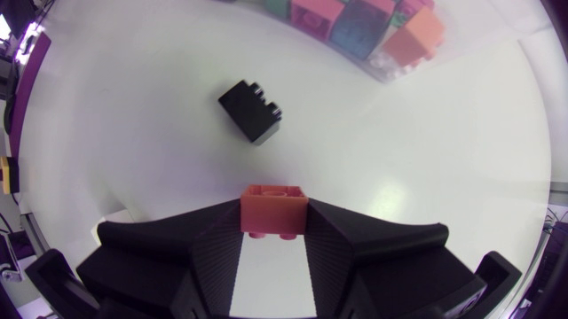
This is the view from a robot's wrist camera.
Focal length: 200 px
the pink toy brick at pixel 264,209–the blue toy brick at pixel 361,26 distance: 11.8 centimeters.
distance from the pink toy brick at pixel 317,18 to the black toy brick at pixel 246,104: 7.5 centimeters.
